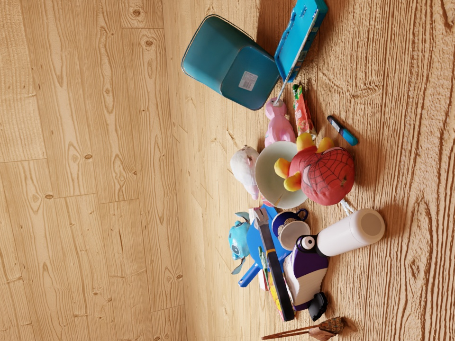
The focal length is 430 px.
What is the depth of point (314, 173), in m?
0.89
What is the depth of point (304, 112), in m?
1.04
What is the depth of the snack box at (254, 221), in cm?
144.0
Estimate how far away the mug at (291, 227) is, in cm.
115.7
